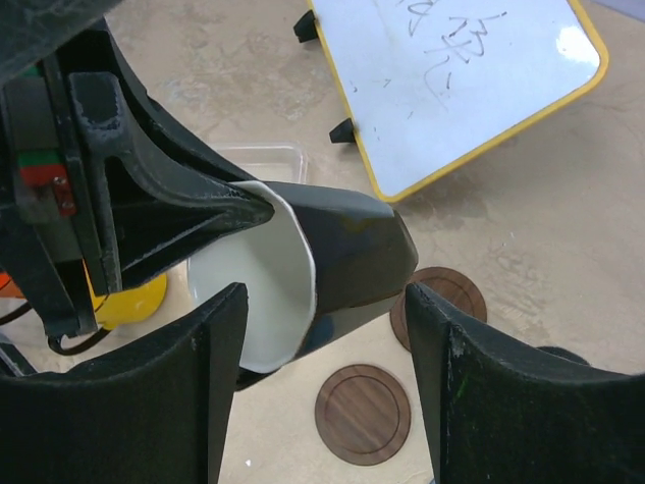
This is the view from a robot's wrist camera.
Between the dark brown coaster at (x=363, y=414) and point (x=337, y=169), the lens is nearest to the dark brown coaster at (x=363, y=414).
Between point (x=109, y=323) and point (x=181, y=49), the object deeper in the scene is point (x=181, y=49).
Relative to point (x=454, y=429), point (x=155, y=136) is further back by 43 millimeters.
